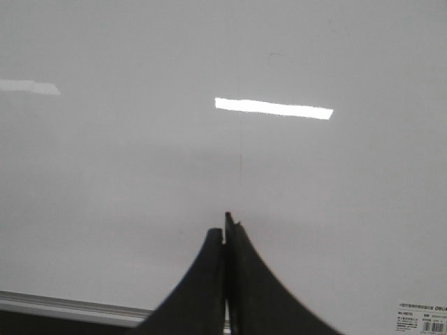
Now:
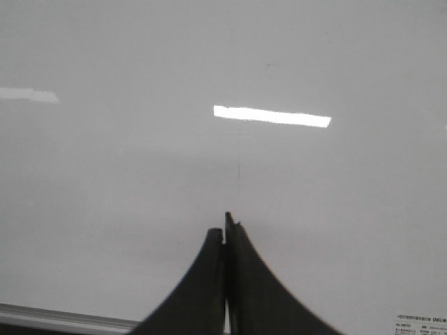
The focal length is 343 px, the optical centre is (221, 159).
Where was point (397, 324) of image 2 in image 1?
[399, 313]
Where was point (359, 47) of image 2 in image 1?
[362, 38]
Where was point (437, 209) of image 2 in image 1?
[439, 201]
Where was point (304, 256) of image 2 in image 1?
[306, 248]
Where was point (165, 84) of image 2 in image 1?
[167, 76]
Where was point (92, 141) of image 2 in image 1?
[93, 134]
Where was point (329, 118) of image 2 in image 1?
[331, 111]
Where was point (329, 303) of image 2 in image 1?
[331, 294]
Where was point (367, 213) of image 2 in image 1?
[369, 205]
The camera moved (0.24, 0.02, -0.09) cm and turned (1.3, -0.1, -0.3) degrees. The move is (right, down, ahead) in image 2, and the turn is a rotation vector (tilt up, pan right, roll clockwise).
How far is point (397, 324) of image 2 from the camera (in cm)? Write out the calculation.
Match in image 1: (399, 313)
Lens distortion: small
Corrected for the turn = (399, 313) rotated by (-1.3, 0.1, 0.3) degrees = (401, 324)
Disparity in x = 401 - 397 = 4 px, too small to triangulate
Estimated depth ≈ 31.7 cm
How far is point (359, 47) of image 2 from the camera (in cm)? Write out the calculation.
Match in image 1: (362, 38)
Lens distortion: small
Corrected for the turn = (362, 38) rotated by (-1.3, 0.1, 0.3) degrees = (362, 47)
Disparity in x = 362 - 359 = 3 px, too small to triangulate
Estimated depth ≈ 29.8 cm
